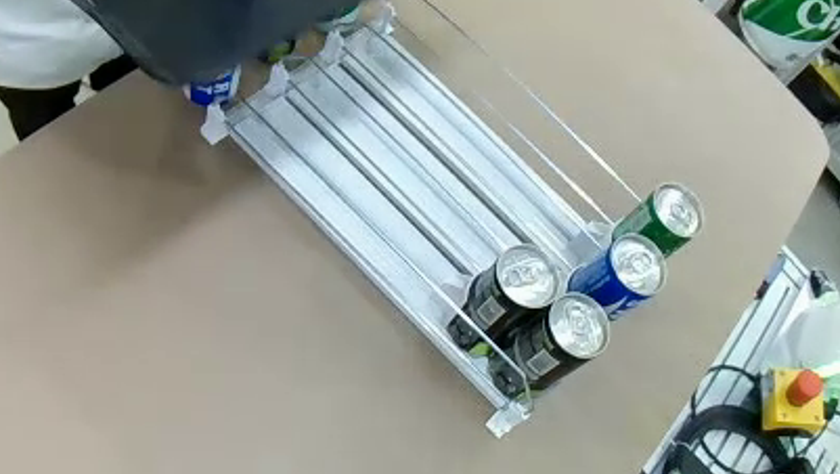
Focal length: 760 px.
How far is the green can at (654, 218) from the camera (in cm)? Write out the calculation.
True size ≈ 4.7 cm
Opposite edges: (641, 203), (679, 245)
Apparent size = √((679 − 641)² + (245 − 203)²) = 57 px
Depth = focal length × true size / apparent size = 760 × 4.7 / 57 = 62.7 cm
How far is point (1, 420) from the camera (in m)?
0.52
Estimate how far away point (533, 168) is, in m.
0.75
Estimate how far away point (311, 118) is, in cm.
69.2
